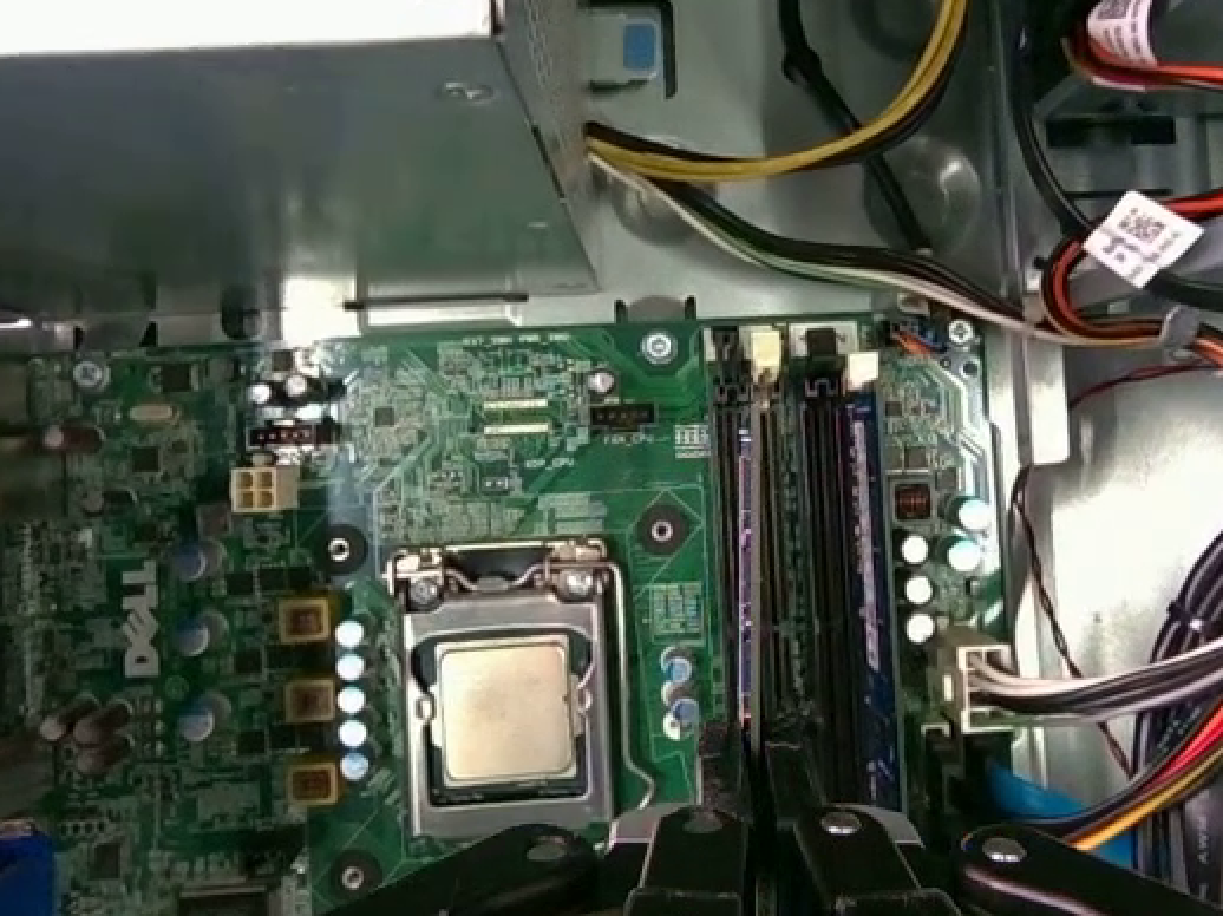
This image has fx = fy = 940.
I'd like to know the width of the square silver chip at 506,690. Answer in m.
0.031 metres.
